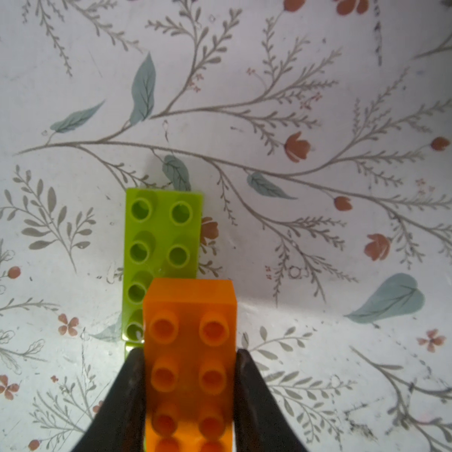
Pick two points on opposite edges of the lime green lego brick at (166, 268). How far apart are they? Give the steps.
Physical size ≈ 3.0 cm
Opposite edges: (123, 266), (197, 270)
Size in the image = √((197 − 123)² + (270 − 266)²) = 74 px
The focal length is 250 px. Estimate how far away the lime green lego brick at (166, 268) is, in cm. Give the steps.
Depth = focal length × physical size ÷ size in the image = 250 × 3.0 ÷ 74 = 10.1 cm
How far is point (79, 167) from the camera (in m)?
0.125
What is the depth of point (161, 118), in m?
0.118
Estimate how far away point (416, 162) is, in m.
0.110
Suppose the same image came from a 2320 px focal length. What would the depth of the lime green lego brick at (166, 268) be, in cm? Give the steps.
Depth = focal length × physical size ÷ size in the image = 2320 × 3.0 ÷ 74 = 94.1 cm
